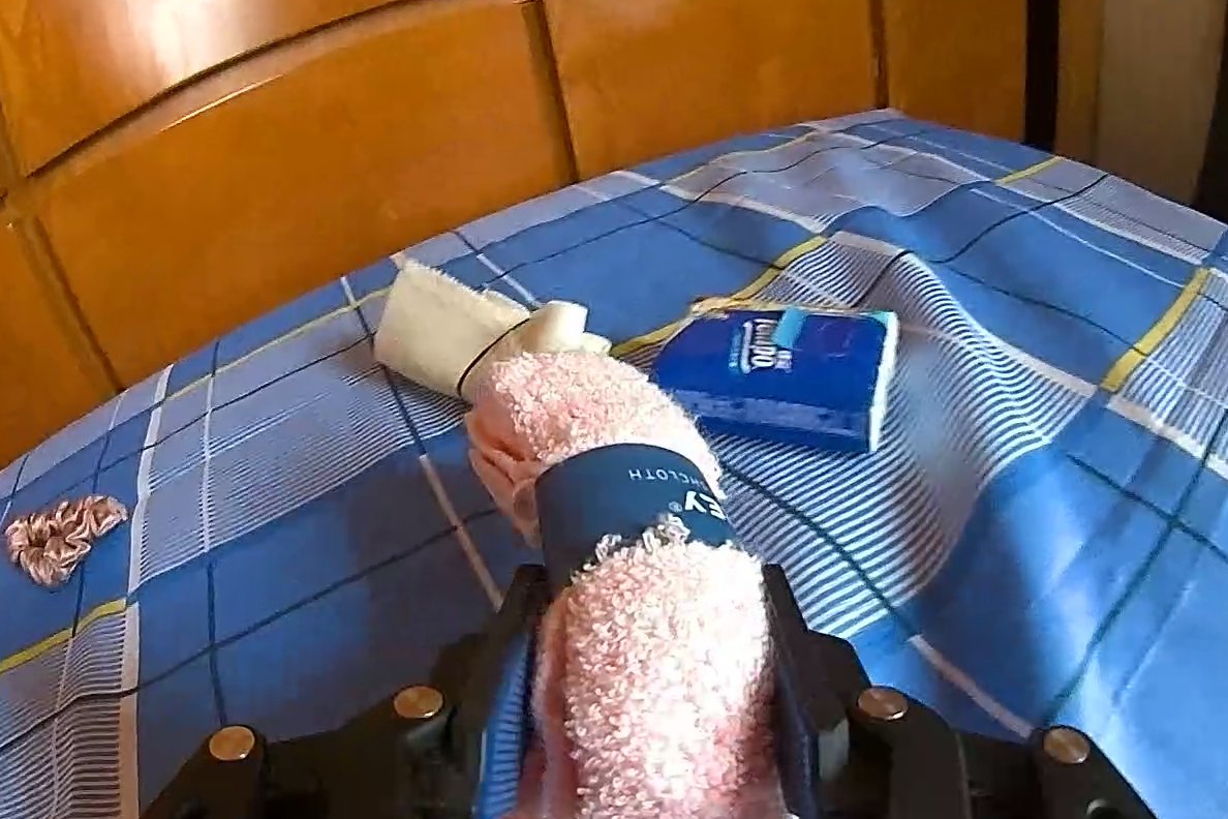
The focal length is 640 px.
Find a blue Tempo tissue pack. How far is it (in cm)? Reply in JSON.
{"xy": [785, 373], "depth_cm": 19.0}
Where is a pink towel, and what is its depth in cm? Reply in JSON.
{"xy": [652, 760], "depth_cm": 7.7}
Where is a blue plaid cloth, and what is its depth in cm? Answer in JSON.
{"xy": [1158, 504], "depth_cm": 14.6}
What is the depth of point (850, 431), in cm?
18.5
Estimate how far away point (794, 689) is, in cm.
8.0
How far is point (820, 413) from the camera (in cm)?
18.5
